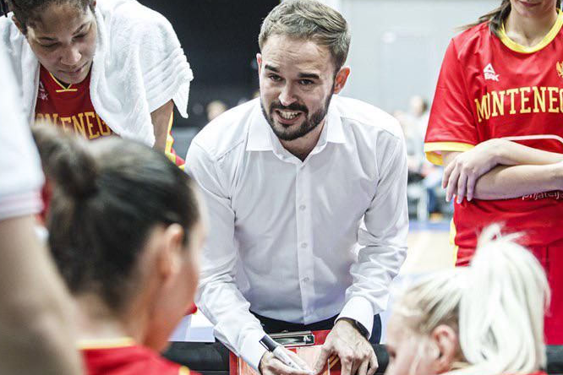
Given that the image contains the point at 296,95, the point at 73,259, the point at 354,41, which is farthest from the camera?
the point at 354,41

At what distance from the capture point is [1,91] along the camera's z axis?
99 cm

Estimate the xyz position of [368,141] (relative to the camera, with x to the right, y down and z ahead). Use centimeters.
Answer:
(32, -17, 294)

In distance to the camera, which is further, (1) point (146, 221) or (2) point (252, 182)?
(2) point (252, 182)

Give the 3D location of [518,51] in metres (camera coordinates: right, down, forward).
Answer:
(0.86, -0.49, 2.90)

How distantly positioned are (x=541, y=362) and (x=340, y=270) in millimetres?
1450

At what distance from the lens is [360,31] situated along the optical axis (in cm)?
1249

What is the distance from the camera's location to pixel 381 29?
12420 millimetres

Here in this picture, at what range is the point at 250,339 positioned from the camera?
8.40 feet

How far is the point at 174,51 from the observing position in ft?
10.3

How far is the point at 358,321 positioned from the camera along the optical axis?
2.65 m

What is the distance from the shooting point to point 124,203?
135 cm

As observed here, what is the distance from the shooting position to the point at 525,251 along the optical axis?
1.70 m

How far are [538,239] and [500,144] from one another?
0.37 meters

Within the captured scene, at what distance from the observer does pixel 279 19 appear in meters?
2.78

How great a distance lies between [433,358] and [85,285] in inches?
29.3

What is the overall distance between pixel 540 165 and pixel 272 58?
979mm

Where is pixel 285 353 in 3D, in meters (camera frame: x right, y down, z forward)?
(0.01, 0.51, 2.53)

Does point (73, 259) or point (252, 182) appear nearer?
point (73, 259)

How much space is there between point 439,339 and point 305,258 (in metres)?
1.30

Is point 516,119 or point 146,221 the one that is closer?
point 146,221

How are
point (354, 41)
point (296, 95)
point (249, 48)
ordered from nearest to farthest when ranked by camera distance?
point (296, 95), point (354, 41), point (249, 48)

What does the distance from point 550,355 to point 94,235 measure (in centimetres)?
158
